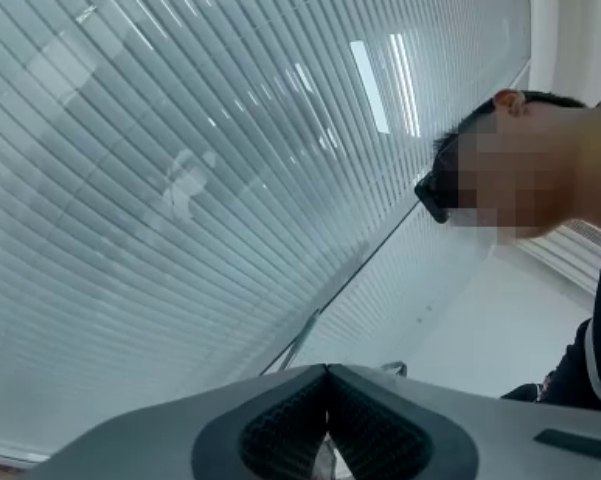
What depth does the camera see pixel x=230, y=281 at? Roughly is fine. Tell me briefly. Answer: Looks like 16 in.
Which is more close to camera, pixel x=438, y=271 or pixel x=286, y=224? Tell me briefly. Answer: Pixel x=286, y=224 is nearer the lens.
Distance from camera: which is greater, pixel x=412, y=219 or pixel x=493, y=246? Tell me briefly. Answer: Pixel x=493, y=246 sits farther back.
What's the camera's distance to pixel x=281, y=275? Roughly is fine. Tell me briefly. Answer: The depth is 18 in.
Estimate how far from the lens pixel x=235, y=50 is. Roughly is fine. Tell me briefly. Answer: About 9 in from the camera.
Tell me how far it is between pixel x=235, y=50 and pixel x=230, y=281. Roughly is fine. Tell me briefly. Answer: Straight line: 13 in.
